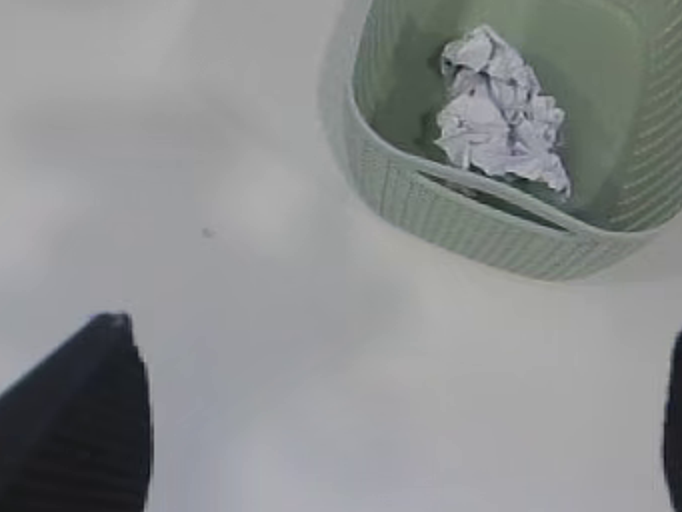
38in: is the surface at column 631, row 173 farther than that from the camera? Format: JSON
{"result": false}
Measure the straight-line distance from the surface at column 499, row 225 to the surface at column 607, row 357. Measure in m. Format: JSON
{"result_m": 0.099}
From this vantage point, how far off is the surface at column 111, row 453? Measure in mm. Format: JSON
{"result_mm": 108}
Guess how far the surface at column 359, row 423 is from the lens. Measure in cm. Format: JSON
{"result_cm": 43.1}
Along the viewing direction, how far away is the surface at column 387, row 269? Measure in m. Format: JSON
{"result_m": 0.457}
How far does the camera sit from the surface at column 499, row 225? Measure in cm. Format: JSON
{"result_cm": 39.4}
